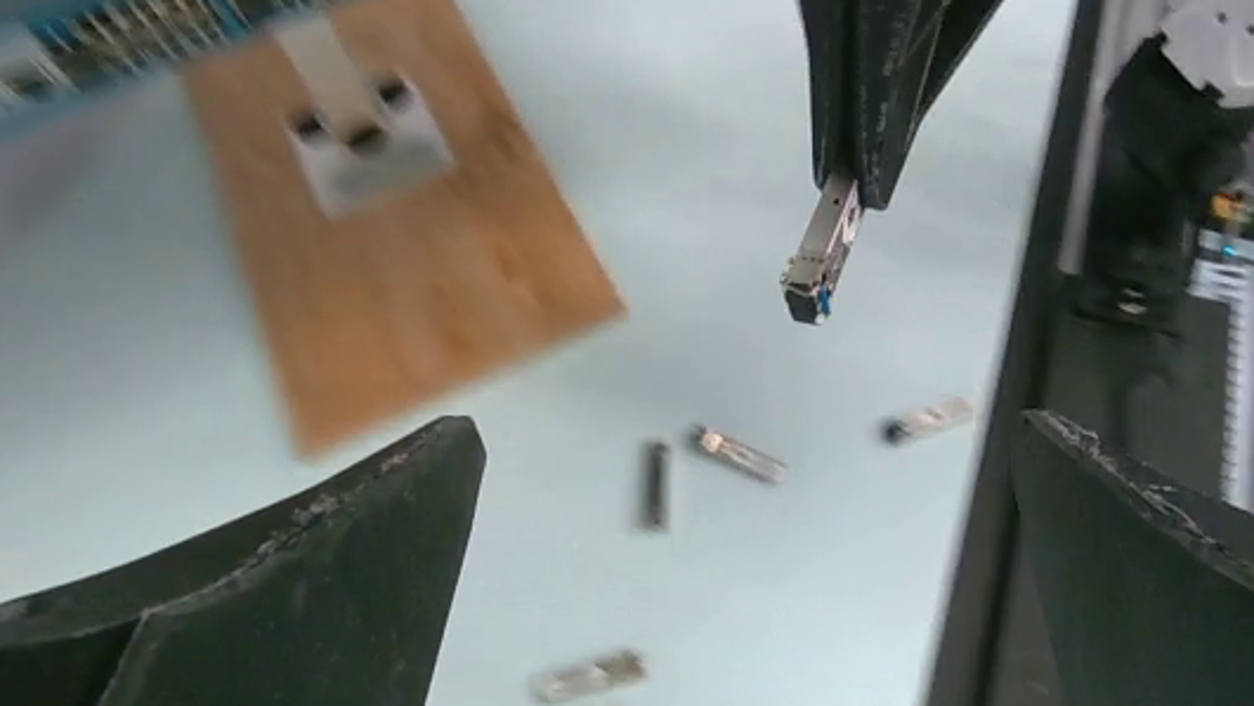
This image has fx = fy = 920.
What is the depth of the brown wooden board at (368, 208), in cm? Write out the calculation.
Physical span ≈ 21.8 cm
Opposite edges: (244, 265), (528, 137)
Span in pixels = sqrt((528 - 244)^2 + (265 - 137)^2) = 312 px
Depth = focal length * physical span / span in pixels = 920 * 21.8 / 312 = 64.3 cm
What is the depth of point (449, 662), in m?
0.514
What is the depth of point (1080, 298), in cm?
62.6
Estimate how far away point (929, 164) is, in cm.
69.4
